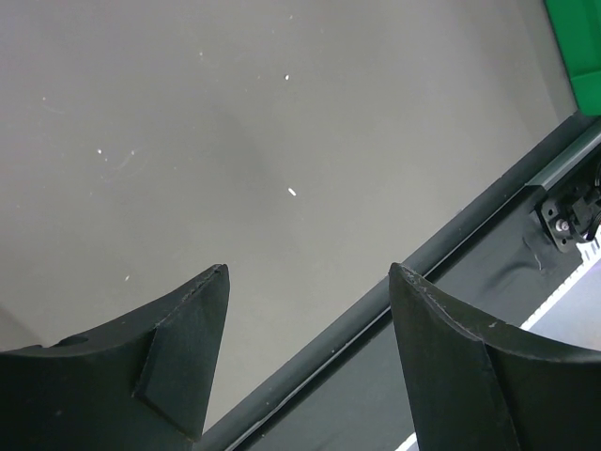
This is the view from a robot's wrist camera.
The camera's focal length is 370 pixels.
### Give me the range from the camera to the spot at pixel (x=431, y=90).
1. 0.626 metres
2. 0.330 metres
2.

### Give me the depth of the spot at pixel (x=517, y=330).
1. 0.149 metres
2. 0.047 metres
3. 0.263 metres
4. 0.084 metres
4.

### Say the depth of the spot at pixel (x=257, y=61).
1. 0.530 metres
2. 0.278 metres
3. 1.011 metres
2.

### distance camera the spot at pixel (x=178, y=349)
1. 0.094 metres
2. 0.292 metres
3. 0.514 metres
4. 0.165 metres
1.

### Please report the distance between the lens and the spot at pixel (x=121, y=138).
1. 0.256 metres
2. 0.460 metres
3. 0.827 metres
1.

